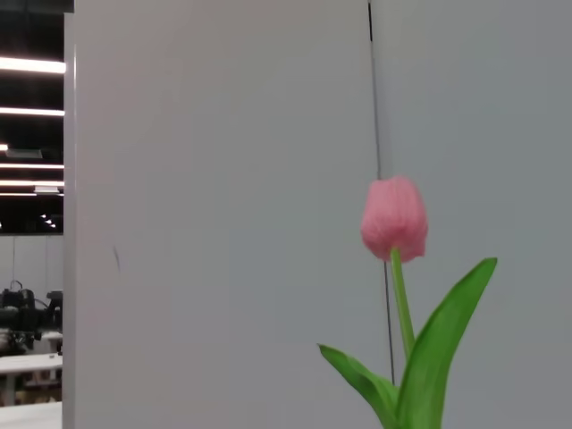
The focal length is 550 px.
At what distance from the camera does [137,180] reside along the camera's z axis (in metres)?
0.633

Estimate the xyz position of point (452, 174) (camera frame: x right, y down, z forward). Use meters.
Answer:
(0.235, -0.045, 0.722)

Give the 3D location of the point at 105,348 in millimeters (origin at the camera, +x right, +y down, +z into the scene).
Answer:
(-177, 149, 599)

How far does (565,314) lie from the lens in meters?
0.658

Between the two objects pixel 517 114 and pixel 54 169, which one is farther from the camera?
pixel 54 169

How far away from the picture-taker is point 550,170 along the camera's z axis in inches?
26.90

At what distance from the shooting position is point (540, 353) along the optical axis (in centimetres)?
66.6

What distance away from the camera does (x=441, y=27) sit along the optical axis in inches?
29.22

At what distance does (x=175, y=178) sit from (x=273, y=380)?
26.3cm

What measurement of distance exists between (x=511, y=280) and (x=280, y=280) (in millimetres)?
283

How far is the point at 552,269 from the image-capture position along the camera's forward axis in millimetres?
667

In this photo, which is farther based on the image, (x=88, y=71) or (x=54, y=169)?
(x=54, y=169)

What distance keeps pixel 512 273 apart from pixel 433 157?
6.86 inches

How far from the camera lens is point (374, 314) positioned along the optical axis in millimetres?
709

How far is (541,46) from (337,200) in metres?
0.318

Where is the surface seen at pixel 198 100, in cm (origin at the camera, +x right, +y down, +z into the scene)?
(-8.7, -13.1, 66.8)

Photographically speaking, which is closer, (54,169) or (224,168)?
(224,168)

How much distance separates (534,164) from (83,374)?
0.579 metres

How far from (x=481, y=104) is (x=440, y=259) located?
0.207m

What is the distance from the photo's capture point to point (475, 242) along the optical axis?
2.310ft

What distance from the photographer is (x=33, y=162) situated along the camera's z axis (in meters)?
5.241
